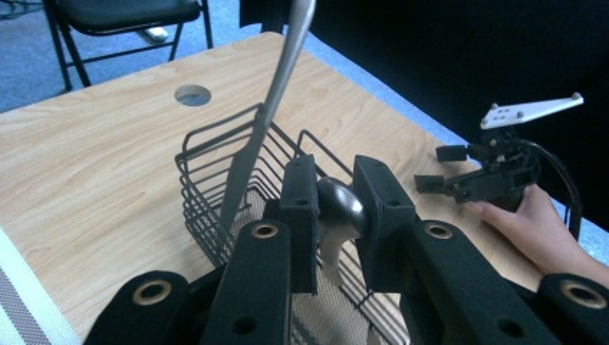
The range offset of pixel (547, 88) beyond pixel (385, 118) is 49 cm.
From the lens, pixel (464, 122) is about 124 cm away.
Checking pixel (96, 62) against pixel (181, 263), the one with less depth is pixel (181, 263).
